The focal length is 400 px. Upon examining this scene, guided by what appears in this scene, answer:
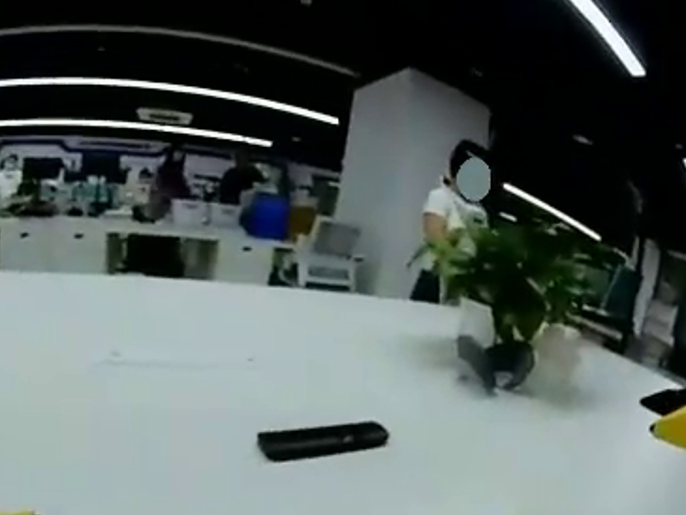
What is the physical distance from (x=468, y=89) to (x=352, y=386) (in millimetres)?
3208

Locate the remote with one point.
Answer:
(322, 440)

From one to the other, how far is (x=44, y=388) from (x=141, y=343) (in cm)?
21.2

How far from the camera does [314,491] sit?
0.999 ft

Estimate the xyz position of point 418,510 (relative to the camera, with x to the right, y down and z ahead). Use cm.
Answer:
(7.8, 22.0, 30.1)

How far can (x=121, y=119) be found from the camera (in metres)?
3.97

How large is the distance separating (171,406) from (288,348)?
0.968 feet

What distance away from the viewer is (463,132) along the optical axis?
305.6 centimetres

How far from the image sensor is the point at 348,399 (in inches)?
20.22

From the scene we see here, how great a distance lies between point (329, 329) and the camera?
0.84 metres

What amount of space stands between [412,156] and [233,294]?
2.21 m

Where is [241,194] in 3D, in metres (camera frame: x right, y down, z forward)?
(-0.870, -0.567, 3.392)

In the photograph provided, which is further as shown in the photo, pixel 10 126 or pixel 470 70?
pixel 10 126

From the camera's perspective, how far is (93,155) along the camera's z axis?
12.453 feet

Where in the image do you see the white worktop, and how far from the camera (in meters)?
(117,463), 0.268 meters

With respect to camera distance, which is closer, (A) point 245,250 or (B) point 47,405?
(B) point 47,405

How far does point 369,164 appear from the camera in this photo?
324.2cm

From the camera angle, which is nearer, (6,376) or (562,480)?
(6,376)

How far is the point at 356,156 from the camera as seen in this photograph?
11.351ft
